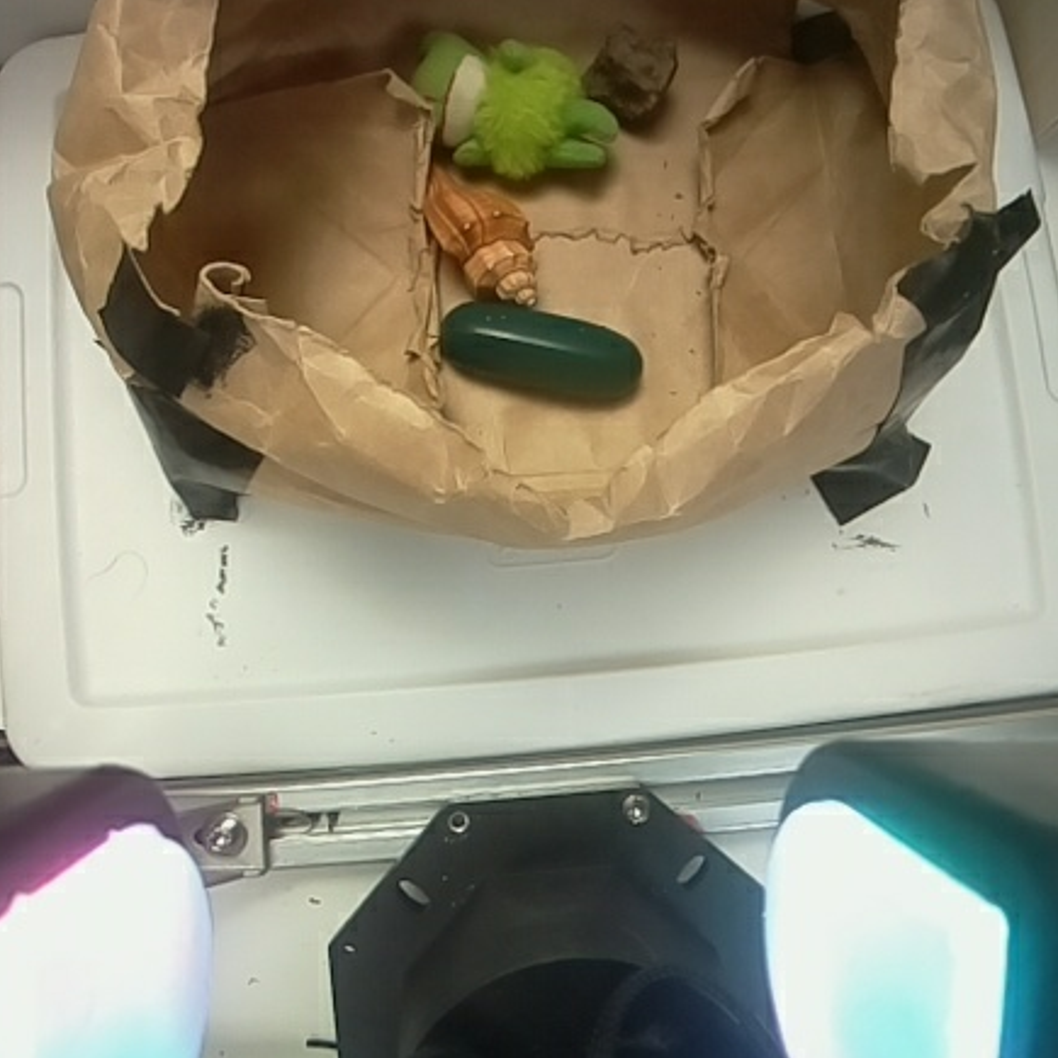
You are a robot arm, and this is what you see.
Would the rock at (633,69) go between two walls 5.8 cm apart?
yes
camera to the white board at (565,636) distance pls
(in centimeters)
That's 28.5 cm.
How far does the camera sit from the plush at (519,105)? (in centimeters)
Its depth is about 27.5 cm.
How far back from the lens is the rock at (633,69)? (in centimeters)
I'd estimate 27.7 cm.
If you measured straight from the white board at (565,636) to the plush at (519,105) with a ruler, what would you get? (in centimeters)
I'd say 18.7 cm.
